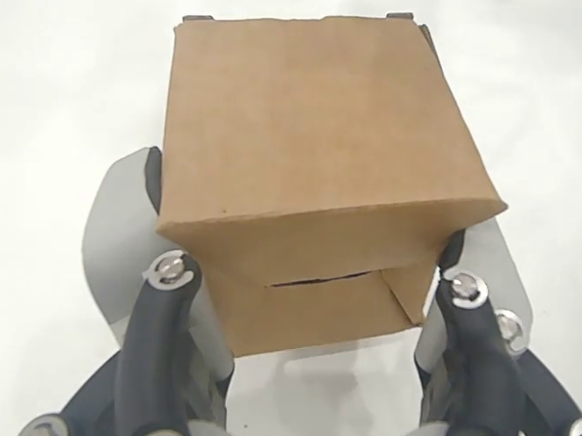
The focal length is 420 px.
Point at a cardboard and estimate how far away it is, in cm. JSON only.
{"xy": [321, 158], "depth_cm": 10.2}
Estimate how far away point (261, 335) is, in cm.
14.4
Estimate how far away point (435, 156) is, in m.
0.104
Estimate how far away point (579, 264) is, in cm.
20.0
